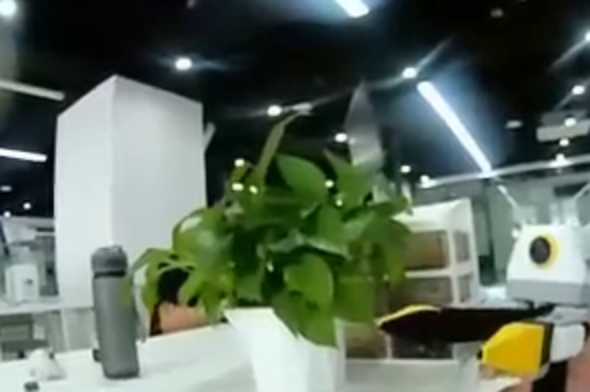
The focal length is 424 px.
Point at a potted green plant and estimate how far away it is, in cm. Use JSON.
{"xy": [292, 252], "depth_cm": 47.1}
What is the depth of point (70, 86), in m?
3.494
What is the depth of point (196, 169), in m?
3.908
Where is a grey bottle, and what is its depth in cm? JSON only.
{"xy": [115, 310], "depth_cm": 66.4}
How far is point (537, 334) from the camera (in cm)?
21.2
